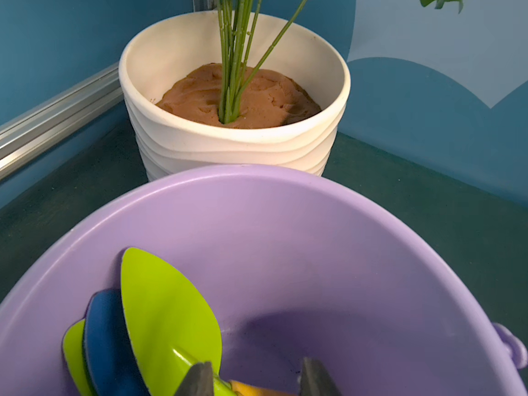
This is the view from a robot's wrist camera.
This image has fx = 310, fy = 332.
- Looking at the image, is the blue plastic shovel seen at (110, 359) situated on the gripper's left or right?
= left
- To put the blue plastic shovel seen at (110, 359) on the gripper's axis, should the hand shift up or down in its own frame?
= down
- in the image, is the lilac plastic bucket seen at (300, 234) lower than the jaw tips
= no
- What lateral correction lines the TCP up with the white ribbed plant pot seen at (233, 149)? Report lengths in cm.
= left by 1.7
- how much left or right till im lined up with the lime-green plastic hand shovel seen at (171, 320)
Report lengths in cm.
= left by 4.7
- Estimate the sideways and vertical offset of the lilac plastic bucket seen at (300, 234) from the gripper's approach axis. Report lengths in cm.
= right by 2.7, down by 2.5
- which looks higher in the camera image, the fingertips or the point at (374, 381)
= the fingertips
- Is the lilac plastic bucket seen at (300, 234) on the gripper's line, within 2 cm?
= no
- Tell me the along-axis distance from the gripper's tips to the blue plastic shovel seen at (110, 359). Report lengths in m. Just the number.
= 0.035
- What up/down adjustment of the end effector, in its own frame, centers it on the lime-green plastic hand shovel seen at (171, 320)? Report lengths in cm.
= down by 4.4
